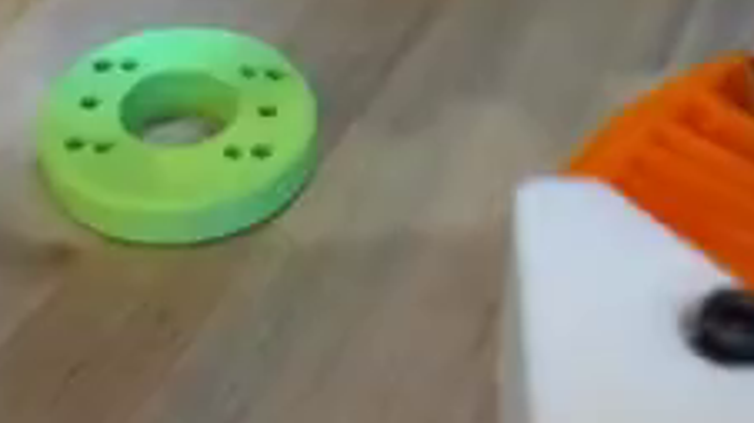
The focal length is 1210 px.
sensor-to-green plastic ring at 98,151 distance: 376 millimetres
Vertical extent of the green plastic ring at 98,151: 21 millimetres
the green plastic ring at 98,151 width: 86 millimetres
